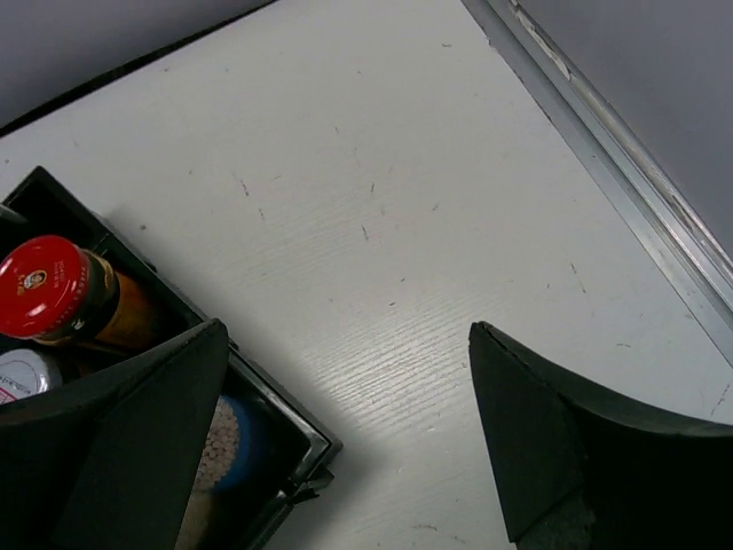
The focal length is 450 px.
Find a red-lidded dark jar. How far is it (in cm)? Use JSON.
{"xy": [64, 297], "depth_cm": 26.4}
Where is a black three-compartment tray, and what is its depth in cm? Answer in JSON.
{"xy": [258, 521], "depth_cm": 25.4}
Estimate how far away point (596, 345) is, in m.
0.319
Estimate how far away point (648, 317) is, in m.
0.318
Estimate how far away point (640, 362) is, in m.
0.309
